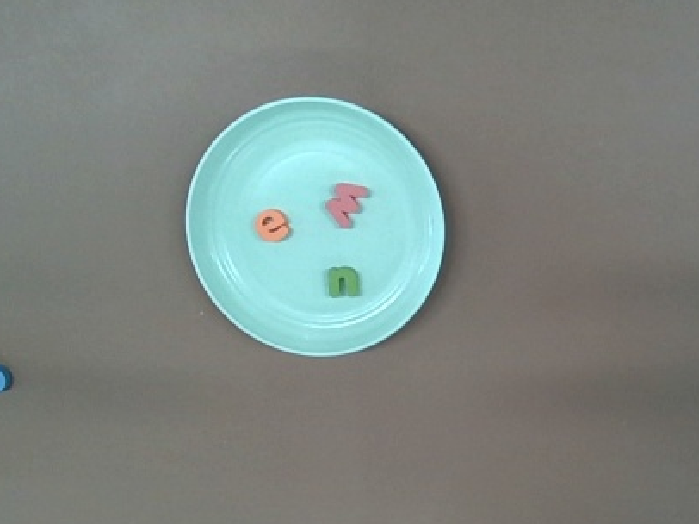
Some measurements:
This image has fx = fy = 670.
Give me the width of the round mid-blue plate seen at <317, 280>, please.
I'd put it at 19.8 cm.

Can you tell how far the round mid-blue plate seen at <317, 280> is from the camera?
54.3 cm.

